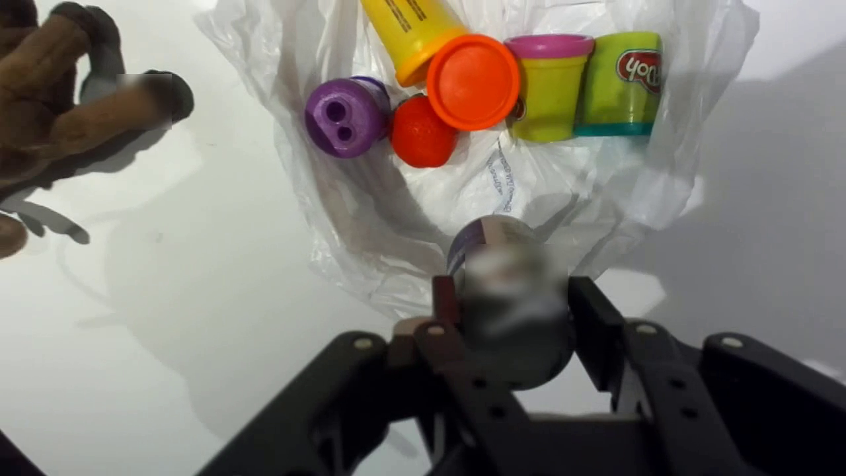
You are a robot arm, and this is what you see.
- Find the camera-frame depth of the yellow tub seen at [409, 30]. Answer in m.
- It's 0.269 m away.
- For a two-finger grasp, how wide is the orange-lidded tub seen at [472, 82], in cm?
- The orange-lidded tub seen at [472, 82]: about 5.1 cm.
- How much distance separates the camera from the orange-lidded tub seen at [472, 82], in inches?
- The orange-lidded tub seen at [472, 82] sits about 10.6 in away.
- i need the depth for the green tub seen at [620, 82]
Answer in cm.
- Looks like 26.7 cm.
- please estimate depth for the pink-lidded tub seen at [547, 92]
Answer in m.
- Around 0.272 m.
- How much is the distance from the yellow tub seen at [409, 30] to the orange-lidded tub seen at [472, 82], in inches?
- About 1.8 in apart.
